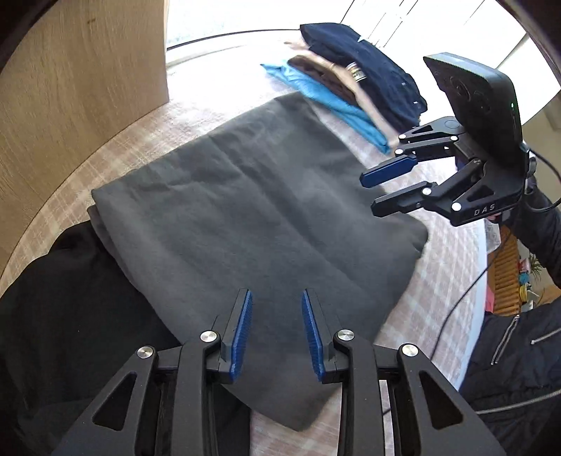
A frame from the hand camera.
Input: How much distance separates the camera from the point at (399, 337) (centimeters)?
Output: approximately 17 centimetres
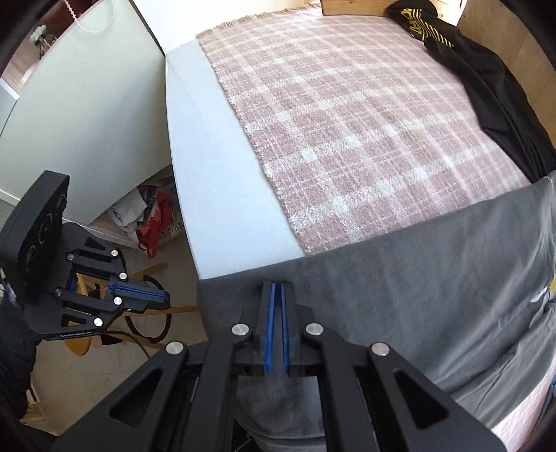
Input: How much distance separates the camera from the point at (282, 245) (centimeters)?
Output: approximately 15 centimetres
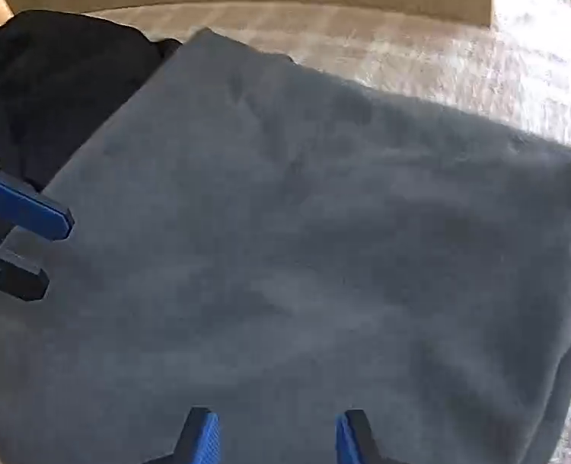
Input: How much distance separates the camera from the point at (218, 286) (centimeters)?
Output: approximately 18 centimetres
